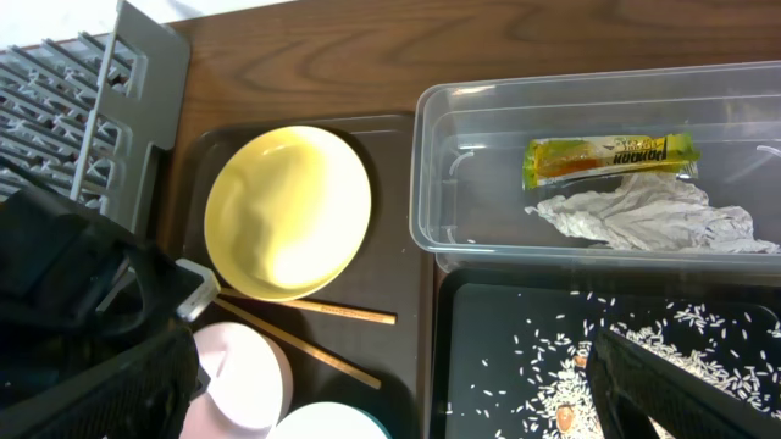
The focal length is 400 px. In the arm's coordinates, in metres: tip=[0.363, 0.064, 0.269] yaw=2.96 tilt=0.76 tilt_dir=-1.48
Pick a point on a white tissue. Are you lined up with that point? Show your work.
White tissue: pixel (654, 217)
Where the gripper would land if lowered vertically: (464, 346)
Offset right in the image: about 0.160 m
Offset up in the image: about 0.103 m
Image right, in the arm's axes = (cos(yaw), sin(yaw)) = (cos(2.96), sin(2.96)) = (-0.984, 0.181)
Image up, in the arm's axes = (-sin(yaw), cos(yaw)) = (-0.181, -0.984)
Move = offset right * image right + offset up * image up = 0.160 * (-0.984, 0.181) + 0.103 * (-0.181, -0.984) = (-0.176, -0.072) m
Target = tip + move = (0.363, 0.064) + (-0.176, -0.072) = (0.187, -0.008) m
Length of the move = sqrt((-0.176)^2 + (-0.072)^2) = 0.190 m
Lined up (within 0.02 m)? 0.190 >= 0.02, so no
